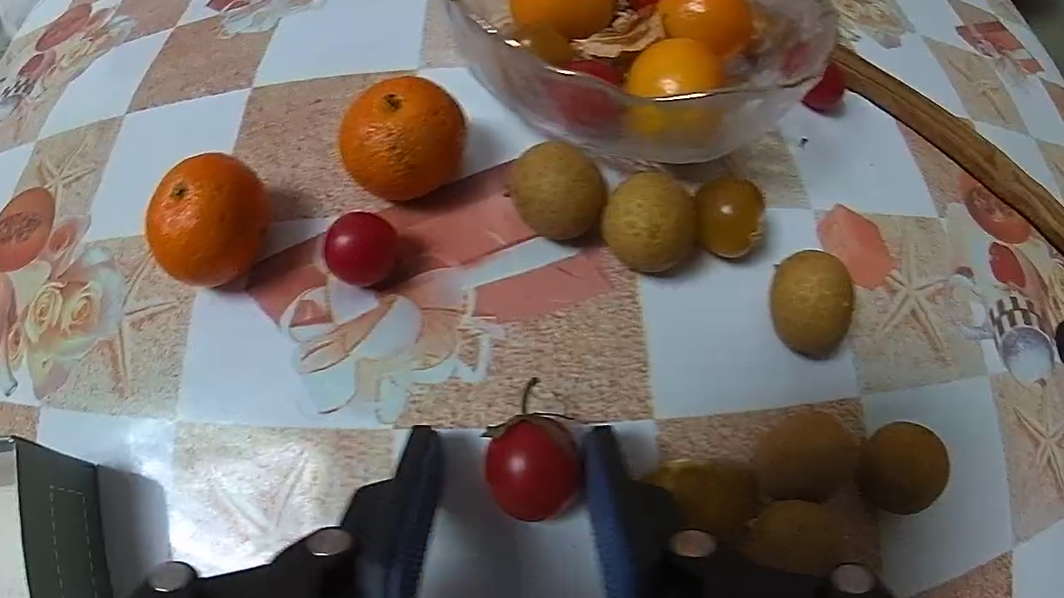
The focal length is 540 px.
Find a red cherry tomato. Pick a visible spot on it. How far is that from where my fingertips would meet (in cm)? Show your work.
Where the fingertips would meet: at (510, 442), depth ≈ 13.1 cm
Red cherry tomato: at (359, 245), depth ≈ 13.3 cm
Forward = object depth − fingertip depth = 13.3 − 13.1 = 0.2 cm
Right of the fingertips ≈ -3.9 cm
Down from the fingertips ≈ -5.0 cm
Distance = √(forward² + right² + down²) = √(0.2² + (-3.9)² + (-5.0)²) = 6.3 cm
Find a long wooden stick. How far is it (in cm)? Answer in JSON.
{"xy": [939, 127], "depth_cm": 16.7}
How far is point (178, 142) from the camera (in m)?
0.169
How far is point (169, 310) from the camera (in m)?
0.142
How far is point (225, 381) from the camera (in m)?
0.134
